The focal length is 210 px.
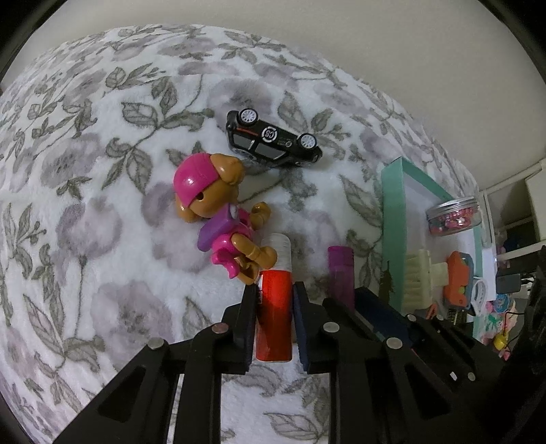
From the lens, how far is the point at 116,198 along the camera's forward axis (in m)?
0.116

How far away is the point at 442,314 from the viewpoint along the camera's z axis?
0.593 feet

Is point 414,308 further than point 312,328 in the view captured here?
Yes

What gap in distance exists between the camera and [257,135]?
0.127 m

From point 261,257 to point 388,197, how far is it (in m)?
0.142

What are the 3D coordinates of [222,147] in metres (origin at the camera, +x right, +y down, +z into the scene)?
(-0.038, -0.067, 0.149)

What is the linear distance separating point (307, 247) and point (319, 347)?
0.085m

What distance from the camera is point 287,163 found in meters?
0.162

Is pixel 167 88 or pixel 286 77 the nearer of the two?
pixel 167 88

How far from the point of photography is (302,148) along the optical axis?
0.132m

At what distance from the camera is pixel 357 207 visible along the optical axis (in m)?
0.172

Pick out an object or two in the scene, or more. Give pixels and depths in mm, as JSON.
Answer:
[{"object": "pink toy dog", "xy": [222, 212], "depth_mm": 103}, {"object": "red glue stick", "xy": [275, 318], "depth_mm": 106}, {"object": "black toy car", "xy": [271, 140], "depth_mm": 130}]

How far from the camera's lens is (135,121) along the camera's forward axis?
0.132 m

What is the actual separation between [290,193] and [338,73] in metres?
0.233

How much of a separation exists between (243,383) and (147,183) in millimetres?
152

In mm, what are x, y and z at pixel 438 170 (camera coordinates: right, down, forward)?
(273, -106, 251)

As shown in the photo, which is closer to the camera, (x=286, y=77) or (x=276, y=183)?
(x=276, y=183)

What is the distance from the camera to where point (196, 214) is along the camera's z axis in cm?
12.0
